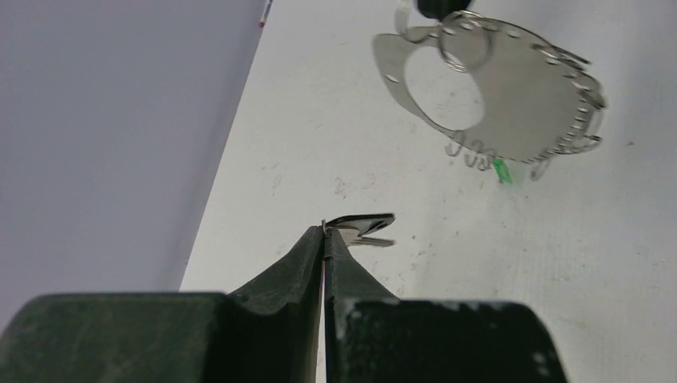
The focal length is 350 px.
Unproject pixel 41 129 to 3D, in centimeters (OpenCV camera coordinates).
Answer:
(-46.2, -10.3, 53.3)

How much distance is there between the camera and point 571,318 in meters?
0.280

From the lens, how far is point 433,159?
406 millimetres

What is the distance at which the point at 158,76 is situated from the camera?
665mm

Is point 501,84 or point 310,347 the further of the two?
point 501,84

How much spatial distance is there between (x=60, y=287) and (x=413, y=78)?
647mm

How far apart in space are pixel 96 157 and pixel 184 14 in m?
0.337

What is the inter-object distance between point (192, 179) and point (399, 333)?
76.8cm

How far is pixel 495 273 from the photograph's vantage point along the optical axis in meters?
0.327

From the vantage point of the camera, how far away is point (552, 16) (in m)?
0.367

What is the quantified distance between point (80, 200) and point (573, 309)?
0.700 meters

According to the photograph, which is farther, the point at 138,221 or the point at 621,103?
the point at 138,221

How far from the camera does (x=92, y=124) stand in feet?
1.917

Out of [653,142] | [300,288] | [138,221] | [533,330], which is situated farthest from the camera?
[138,221]

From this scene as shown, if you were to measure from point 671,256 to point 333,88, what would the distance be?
18.02 inches

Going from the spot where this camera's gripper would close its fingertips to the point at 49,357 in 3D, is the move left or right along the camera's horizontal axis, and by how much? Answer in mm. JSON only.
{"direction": "left", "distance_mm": 20}

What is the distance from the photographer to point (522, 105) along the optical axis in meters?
0.161

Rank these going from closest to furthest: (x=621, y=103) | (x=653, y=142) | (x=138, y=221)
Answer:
(x=653, y=142)
(x=621, y=103)
(x=138, y=221)

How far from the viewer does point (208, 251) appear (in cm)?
65.3

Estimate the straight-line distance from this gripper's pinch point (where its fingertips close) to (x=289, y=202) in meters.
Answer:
0.405

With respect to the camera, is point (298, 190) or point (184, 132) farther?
point (184, 132)

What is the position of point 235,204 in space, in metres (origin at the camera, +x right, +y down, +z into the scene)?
(-0.189, 0.017, 0.644)

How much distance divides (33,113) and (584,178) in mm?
730

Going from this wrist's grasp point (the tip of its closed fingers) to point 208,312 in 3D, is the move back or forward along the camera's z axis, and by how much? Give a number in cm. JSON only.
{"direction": "back", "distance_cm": 11.6}

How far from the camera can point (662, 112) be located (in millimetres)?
283

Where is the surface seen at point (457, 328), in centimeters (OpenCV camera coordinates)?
(1.1, 1.2, 3.2)

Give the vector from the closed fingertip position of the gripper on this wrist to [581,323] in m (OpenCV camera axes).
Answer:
(0.202, 0.086, 0.125)
